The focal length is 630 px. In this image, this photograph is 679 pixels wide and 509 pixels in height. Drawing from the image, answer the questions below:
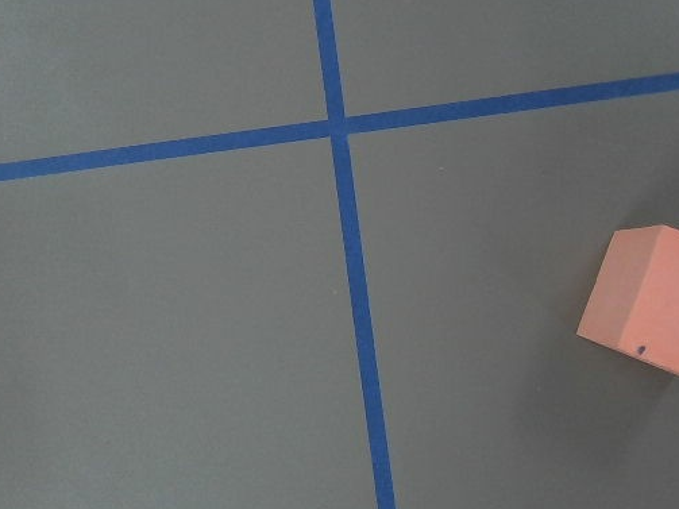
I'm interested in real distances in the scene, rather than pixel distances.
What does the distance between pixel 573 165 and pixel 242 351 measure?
0.215m

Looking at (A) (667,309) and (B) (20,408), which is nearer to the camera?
(A) (667,309)

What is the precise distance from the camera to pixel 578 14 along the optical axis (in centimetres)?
34.9

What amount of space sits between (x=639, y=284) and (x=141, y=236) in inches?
10.44

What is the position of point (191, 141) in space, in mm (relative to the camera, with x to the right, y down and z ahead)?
(-86, -65, 361)

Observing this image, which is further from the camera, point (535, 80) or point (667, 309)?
point (535, 80)

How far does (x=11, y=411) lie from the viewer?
36.7 cm

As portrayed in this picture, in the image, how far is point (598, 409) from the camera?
0.350 metres

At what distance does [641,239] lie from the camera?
0.308 metres

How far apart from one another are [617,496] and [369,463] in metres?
0.139

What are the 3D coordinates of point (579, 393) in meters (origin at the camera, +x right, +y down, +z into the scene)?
(0.134, 0.078, 0.351)

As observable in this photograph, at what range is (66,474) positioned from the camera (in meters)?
0.366

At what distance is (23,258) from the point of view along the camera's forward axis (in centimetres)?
36.6

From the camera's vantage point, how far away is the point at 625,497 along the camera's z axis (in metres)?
0.350

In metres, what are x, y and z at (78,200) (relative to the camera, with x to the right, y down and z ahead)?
(-0.151, -0.031, 0.364)

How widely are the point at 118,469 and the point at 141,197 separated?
0.512ft

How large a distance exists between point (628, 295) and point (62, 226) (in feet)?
1.010

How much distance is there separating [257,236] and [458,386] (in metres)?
0.142

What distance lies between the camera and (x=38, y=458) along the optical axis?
367 mm

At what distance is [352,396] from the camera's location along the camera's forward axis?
35.7 centimetres
